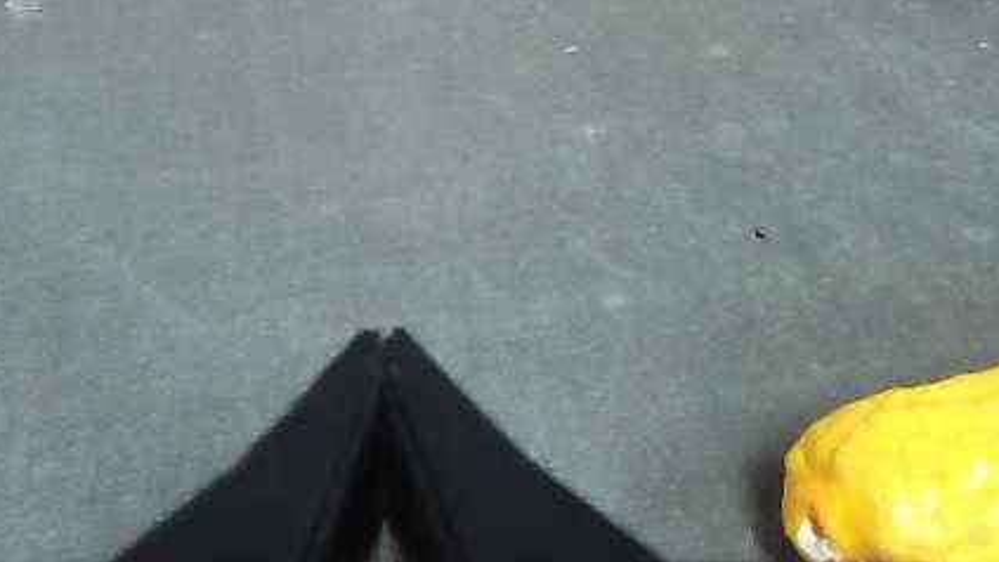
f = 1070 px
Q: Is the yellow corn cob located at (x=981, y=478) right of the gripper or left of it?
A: right
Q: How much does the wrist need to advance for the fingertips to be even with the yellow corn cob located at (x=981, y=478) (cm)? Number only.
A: 6.0
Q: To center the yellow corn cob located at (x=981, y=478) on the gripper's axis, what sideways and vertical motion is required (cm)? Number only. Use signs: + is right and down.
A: (11.0, 5.6)
